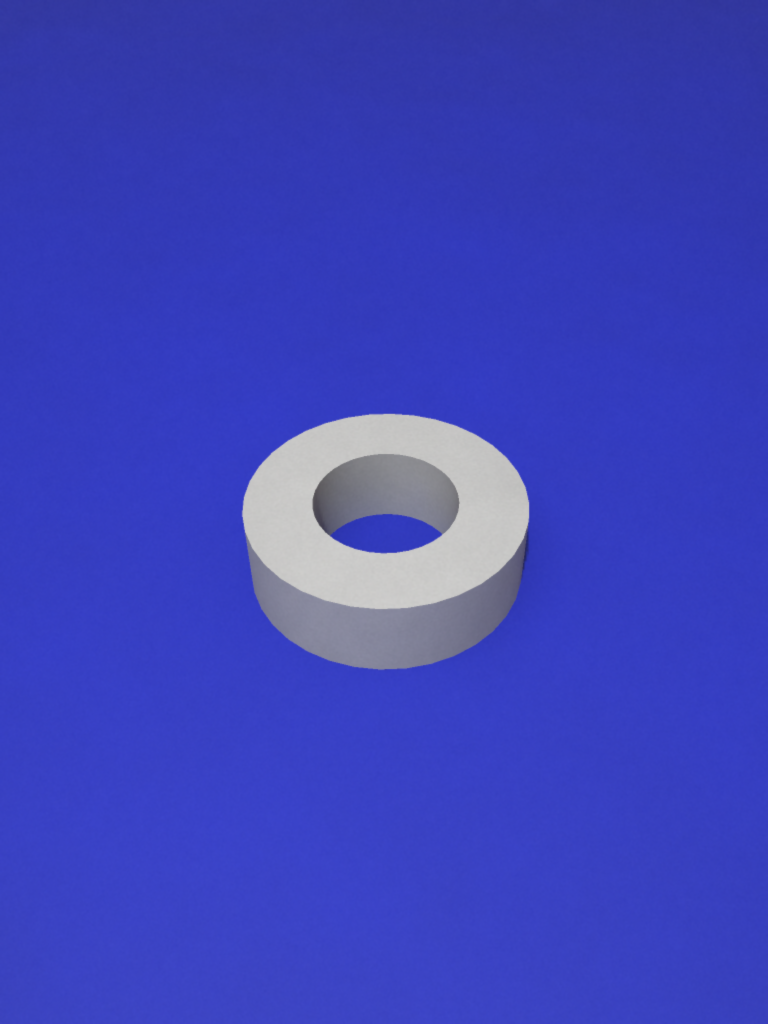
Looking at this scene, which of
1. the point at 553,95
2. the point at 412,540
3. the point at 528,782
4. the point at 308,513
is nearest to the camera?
the point at 528,782

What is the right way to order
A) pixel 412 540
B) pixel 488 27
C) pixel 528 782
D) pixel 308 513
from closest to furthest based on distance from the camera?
pixel 528 782
pixel 308 513
pixel 412 540
pixel 488 27

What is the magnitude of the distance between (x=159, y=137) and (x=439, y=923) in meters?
0.350

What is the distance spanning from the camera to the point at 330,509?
0.725ft

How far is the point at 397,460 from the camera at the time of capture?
21.9 centimetres

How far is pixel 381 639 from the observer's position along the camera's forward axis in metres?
0.190

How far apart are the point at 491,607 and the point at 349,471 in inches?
1.86

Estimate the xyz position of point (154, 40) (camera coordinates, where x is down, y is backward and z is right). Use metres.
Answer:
(-0.247, -0.497, -0.120)

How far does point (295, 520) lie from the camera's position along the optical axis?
0.663 ft

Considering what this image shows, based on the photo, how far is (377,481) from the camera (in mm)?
224

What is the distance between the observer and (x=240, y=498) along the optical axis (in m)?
0.236

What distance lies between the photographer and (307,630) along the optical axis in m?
0.195

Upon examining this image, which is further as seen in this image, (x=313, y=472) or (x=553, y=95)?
(x=553, y=95)

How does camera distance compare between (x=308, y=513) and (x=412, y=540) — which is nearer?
(x=308, y=513)

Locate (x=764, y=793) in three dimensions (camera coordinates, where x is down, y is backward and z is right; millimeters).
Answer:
(52, -175, 70)

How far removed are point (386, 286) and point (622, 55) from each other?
0.828 ft

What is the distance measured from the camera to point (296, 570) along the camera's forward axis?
19.2 centimetres

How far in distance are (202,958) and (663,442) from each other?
168mm

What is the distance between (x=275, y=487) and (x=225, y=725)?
5.3 cm

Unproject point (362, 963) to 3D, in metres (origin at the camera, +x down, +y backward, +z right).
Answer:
(0.073, -0.154, -0.003)

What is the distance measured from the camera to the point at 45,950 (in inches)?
6.13

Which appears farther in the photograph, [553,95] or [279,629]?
[553,95]

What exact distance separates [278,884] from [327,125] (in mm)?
339
